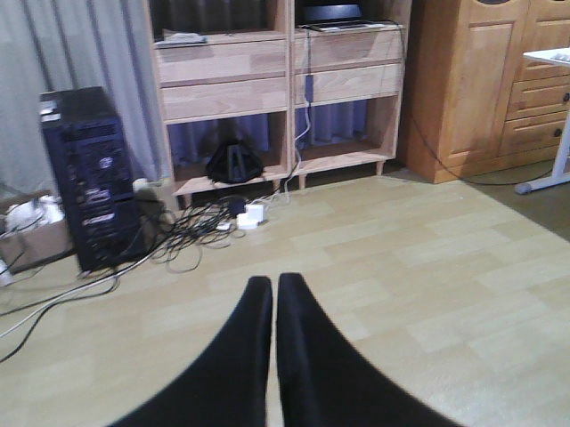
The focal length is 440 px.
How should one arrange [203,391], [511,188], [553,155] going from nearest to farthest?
[203,391] → [511,188] → [553,155]

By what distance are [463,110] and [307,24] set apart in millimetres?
851

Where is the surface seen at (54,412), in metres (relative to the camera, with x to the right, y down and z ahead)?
(-0.570, 0.566, 1.160)

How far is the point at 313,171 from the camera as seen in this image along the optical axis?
7.337 feet

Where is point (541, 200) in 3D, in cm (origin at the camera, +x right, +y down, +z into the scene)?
(124.5, 2.8, 208.8)

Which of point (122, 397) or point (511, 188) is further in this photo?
point (511, 188)

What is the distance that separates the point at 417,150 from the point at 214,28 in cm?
120.6

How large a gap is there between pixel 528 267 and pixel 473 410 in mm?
728

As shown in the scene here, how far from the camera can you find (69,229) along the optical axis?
1.614 m

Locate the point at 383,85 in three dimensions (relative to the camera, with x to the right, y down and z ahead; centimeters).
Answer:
(52.1, -52.2, 212.6)

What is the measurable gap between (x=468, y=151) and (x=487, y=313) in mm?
1076

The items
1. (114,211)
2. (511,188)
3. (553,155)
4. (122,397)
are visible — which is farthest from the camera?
(553,155)

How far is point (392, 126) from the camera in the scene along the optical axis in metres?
2.309

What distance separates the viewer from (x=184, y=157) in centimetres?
235.3

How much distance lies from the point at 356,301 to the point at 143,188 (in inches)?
52.87

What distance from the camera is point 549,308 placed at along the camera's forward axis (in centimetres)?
144.0

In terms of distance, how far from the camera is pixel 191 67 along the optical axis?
180.3cm

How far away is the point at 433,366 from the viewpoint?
4.092ft

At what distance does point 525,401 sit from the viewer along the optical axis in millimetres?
1137

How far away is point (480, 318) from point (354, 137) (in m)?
1.433

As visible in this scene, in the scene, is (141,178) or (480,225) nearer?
(480,225)

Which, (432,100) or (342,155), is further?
(342,155)

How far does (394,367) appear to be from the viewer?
1249mm
